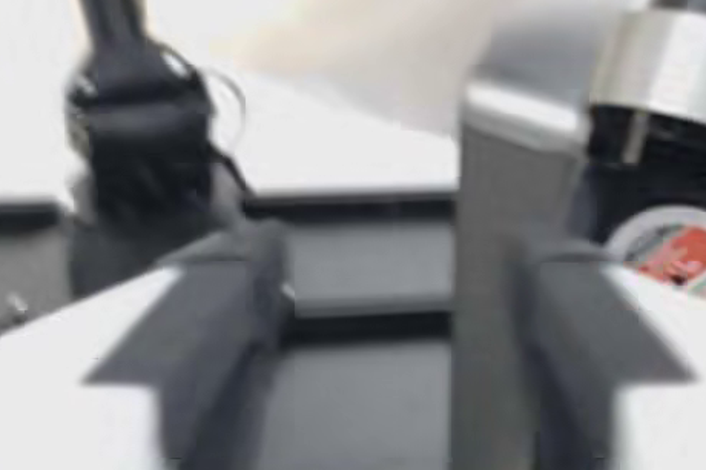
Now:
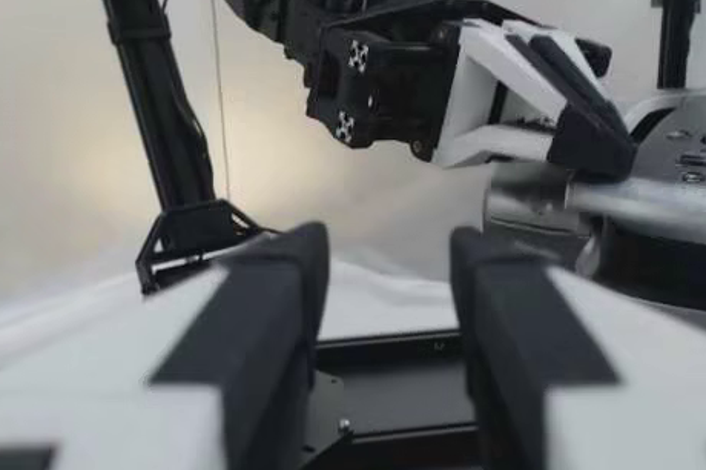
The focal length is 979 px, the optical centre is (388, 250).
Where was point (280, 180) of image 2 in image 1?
[232, 4]
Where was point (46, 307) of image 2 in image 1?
out of view
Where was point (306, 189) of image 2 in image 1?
[260, 16]
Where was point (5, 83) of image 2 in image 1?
out of view
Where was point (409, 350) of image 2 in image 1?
[361, 209]
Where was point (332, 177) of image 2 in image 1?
[289, 5]
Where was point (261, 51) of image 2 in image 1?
out of view
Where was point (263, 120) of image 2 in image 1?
out of view
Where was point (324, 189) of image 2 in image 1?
[280, 18]
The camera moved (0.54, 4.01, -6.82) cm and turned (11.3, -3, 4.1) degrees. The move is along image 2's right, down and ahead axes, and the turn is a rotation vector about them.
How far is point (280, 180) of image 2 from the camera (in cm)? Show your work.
In image 1: (232, 4)
Lens distortion: small
Corrected for the turn = (232, 4) rotated by (-11.3, 3, -4.1) degrees = (278, 212)
Parallax in y = 212 − 180 = 32 px
Pixels from centre = 212 − 250 = -38 px
Depth = (focal length × move down − pixels from centre × move ahead) ÷ parallax = (979 × 4.01 − (-38) × (-6.82)) ÷ 32 = (3925.79 − 259.16) ÷ 32 = 3666.63 ÷ 32 = 114.6 cm
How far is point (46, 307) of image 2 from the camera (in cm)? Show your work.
In image 1: out of view, so can't triangulate
Estimated depth ≈ 103.5 cm
